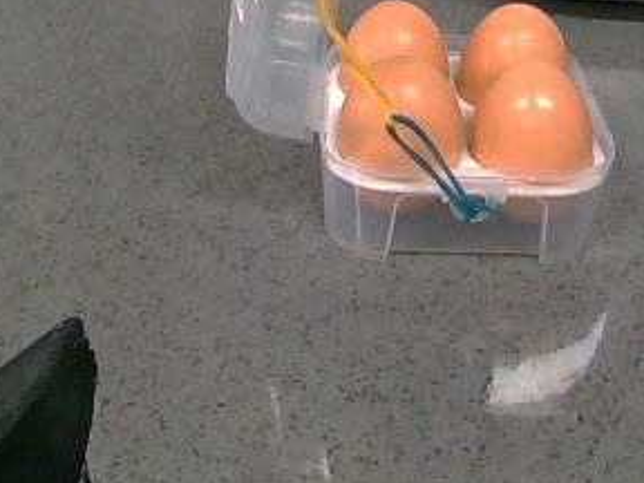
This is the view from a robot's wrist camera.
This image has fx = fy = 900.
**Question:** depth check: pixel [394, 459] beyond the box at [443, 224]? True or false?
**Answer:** False.

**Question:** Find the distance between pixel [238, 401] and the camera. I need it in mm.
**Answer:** 259 mm.

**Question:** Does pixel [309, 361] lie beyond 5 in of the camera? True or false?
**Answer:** True.

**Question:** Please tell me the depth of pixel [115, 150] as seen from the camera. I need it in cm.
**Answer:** 36.3 cm.

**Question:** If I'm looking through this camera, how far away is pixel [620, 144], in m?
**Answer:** 0.374 m.

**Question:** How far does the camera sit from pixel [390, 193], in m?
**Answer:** 0.290 m.

